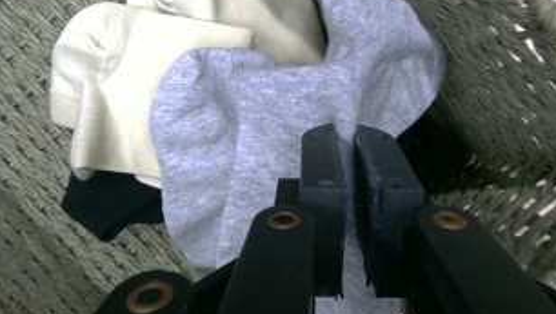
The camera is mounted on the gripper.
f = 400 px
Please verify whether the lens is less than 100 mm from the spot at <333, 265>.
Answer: yes
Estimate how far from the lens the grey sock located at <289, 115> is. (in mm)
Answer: 125 mm
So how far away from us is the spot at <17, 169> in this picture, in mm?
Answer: 229 mm
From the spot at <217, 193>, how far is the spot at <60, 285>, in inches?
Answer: 5.0 in
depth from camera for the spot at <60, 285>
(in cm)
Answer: 23.3 cm
